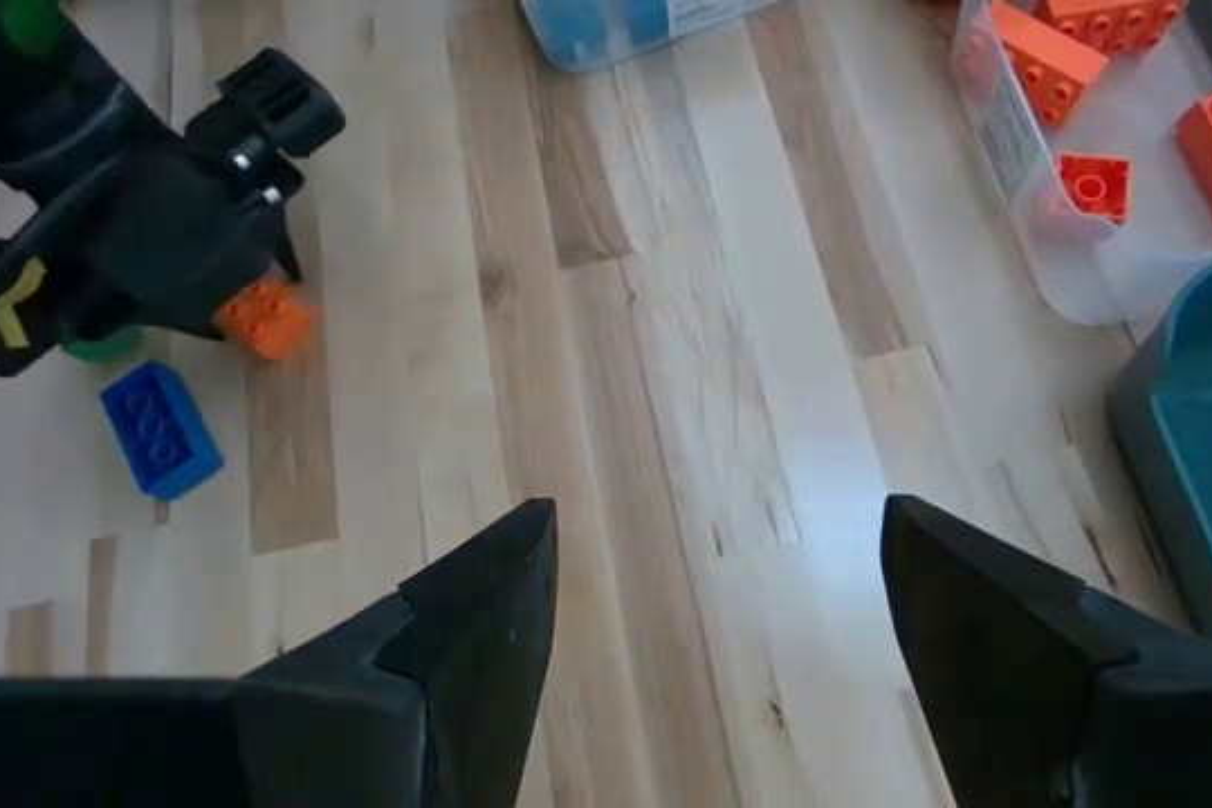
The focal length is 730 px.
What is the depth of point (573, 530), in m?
0.34
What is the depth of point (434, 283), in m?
0.39
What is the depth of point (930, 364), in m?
0.35
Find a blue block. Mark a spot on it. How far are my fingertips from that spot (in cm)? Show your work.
Where the fingertips would meet: at (712, 532), depth ≈ 10.9 cm
Blue block: at (171, 452), depth ≈ 35.8 cm
Forward = object depth - fingertip depth = 35.8 - 10.9 = 24.9 cm
Right of the fingertips ≈ -24.3 cm
Down from the fingertips ≈ 0.3 cm
Total distance = √(forward² + right² + down²) = √(24.9² + (-24.3)² + 0.3²) = 34.8 cm
